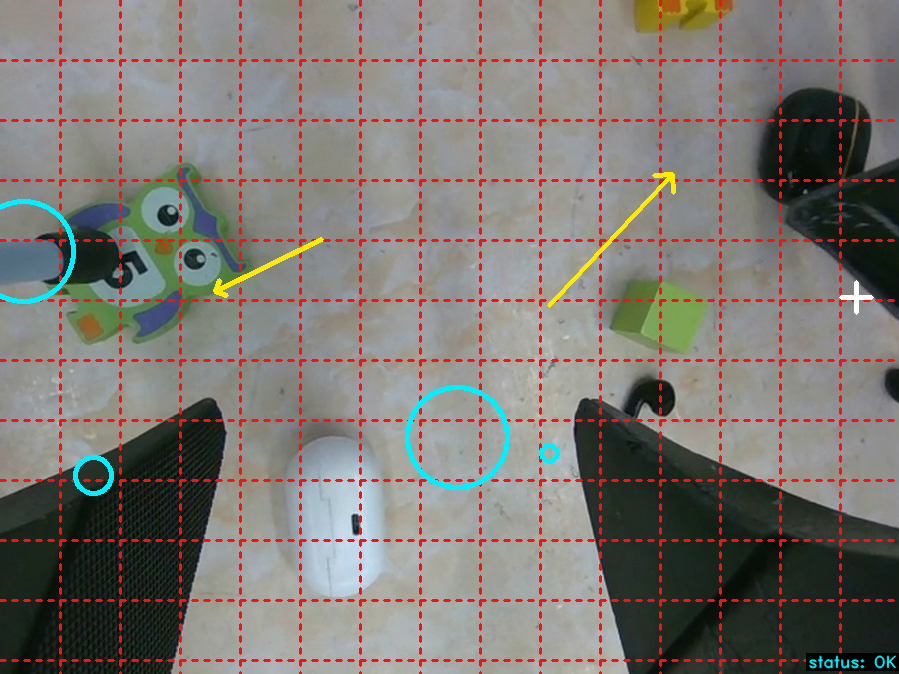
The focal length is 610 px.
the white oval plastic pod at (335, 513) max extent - 6.6 cm
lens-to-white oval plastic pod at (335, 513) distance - 24.4 cm
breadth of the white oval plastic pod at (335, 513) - 3.9 cm
